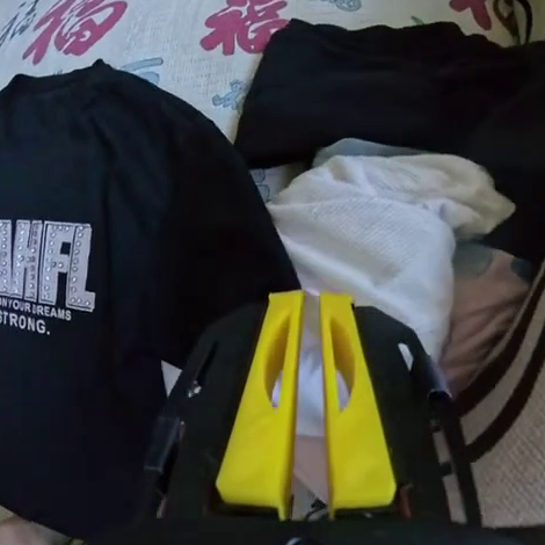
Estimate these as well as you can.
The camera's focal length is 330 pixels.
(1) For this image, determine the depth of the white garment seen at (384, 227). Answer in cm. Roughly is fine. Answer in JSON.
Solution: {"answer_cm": 18}
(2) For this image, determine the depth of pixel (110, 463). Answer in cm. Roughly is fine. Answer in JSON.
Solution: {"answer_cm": 32}
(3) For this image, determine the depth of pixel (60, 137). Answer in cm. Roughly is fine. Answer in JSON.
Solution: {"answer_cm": 34}
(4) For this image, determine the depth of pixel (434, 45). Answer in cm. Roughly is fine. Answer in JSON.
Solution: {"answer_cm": 26}
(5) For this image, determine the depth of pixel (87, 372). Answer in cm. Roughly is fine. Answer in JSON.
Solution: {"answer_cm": 33}
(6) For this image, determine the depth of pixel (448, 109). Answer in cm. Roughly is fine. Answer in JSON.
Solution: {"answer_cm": 23}
